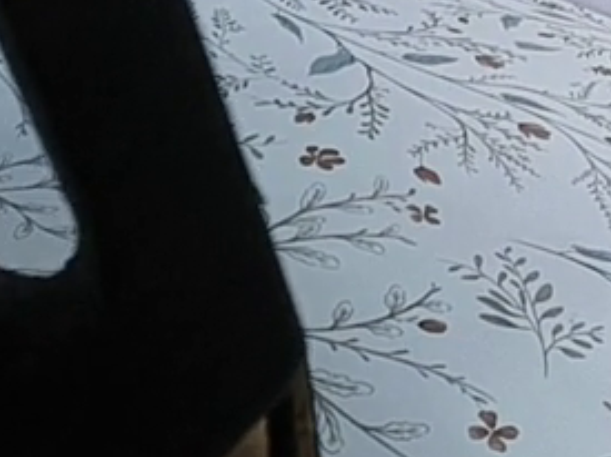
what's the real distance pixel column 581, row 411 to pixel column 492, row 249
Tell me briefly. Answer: The distance is about 0.070 meters.
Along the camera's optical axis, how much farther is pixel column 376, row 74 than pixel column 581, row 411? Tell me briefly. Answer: The gap is 0.159 meters.
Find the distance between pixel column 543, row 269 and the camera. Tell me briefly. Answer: Maybe 0.238 meters.
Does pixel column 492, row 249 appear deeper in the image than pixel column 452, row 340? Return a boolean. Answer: true
